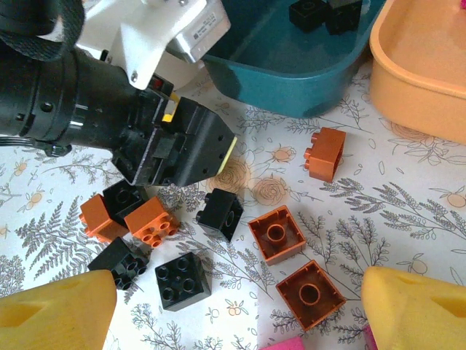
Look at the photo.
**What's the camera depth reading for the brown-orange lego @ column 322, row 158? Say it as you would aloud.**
Two hundred fifteen millimetres.

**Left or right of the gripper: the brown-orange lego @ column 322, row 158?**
Right.

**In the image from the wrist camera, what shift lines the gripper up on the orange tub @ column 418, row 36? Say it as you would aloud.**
One hundred eighty-seven millimetres right, then seventy-nine millimetres up.

